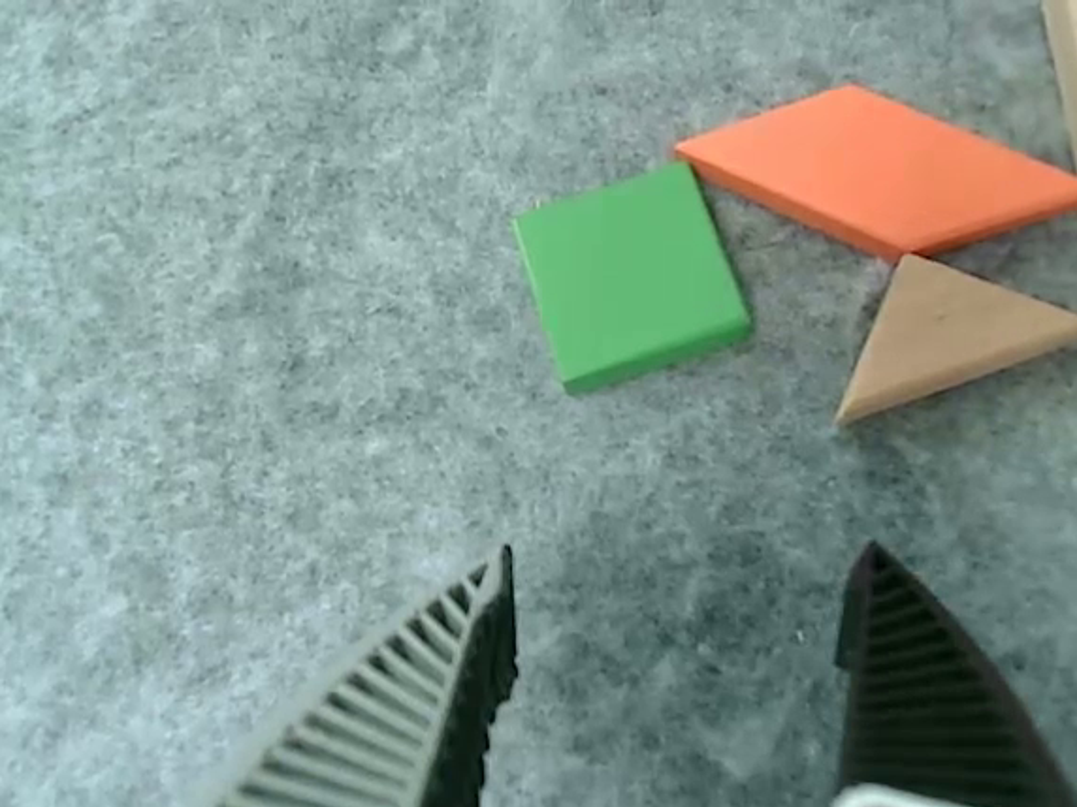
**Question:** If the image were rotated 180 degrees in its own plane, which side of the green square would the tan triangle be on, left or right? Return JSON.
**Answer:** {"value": "left"}

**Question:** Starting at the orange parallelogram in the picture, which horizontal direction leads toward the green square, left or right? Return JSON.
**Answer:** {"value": "left"}

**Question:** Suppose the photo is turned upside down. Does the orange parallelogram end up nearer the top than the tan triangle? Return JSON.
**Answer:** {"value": "no"}

